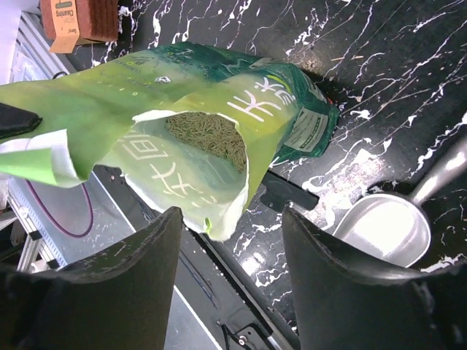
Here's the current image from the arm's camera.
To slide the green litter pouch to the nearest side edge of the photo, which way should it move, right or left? left
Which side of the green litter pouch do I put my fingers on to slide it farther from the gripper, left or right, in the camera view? right
